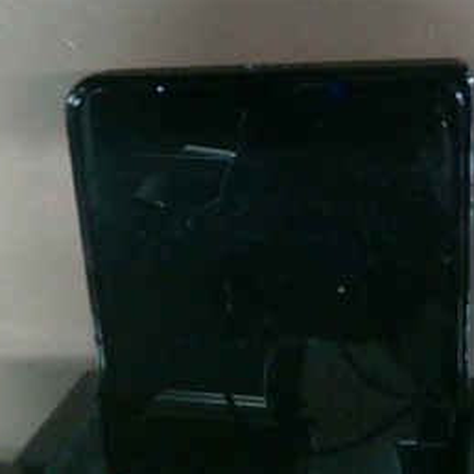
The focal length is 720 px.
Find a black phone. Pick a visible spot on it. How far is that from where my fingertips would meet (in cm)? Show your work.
Where the fingertips would meet: pixel (295, 404), depth ≈ 16.4 cm
Black phone: pixel (277, 211), depth ≈ 12.5 cm
Forward = object depth − fingertip depth = 12.5 − 16.4 = -3.9 cm
Right of the fingertips ≈ 0.0 cm
Down from the fingertips ≈ -4.8 cm
Total distance = √(forward² + right² + down²) = √((-3.9)² + 0.0² + (-4.8)²) = 6.2 cm
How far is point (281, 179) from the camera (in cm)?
12.4
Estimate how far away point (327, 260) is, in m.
0.127
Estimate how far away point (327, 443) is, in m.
0.134
